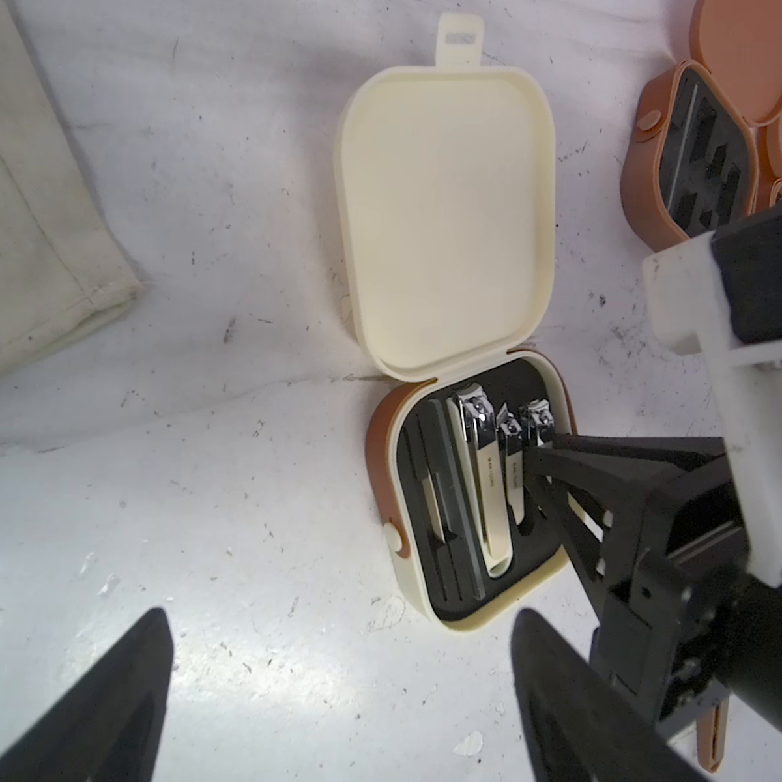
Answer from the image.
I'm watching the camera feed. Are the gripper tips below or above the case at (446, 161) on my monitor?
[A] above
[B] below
B
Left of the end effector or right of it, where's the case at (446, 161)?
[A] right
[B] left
A
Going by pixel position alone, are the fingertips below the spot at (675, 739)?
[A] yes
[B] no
B
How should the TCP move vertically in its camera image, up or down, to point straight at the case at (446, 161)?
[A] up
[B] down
A
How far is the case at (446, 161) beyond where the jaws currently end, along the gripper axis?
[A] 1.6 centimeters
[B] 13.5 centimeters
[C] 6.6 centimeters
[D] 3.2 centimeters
B
